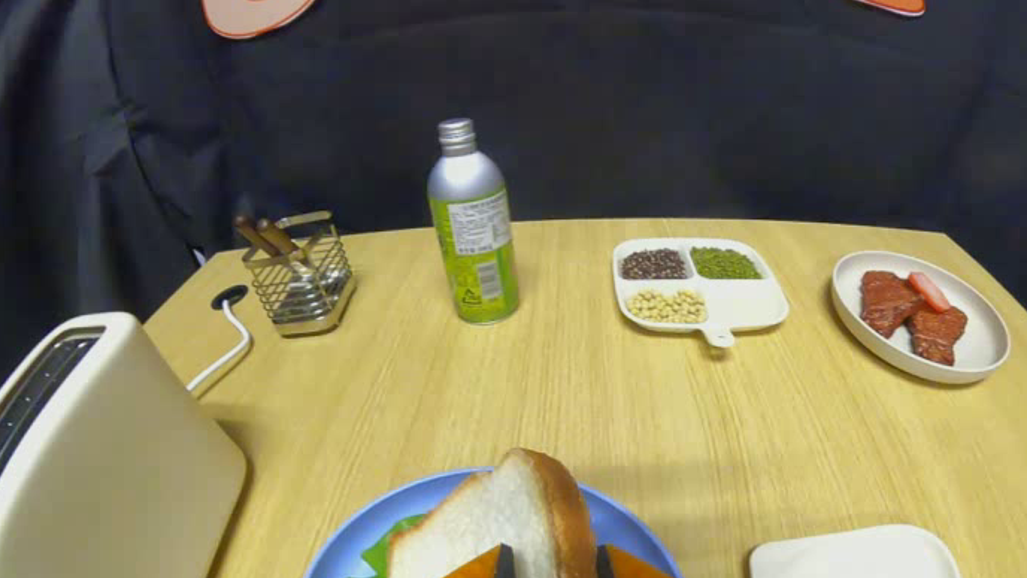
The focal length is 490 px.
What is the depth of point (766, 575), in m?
0.23
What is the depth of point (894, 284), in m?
0.42
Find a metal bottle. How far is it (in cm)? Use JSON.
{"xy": [464, 179], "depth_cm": 35.5}
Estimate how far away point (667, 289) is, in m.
0.46
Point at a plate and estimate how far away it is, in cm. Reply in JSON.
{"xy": [744, 302], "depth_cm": 43.1}
